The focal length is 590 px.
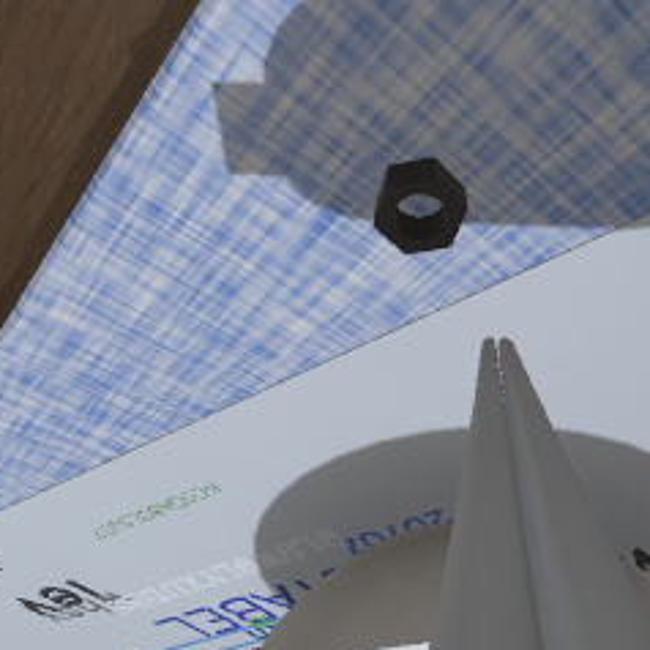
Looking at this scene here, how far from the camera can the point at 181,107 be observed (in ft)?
0.428

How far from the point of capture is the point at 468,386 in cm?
18.2

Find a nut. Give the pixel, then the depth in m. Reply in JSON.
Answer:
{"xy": [419, 228], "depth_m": 0.138}

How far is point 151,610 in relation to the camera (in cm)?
31.9

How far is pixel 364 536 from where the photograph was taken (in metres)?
0.251

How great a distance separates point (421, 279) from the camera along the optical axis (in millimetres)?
156
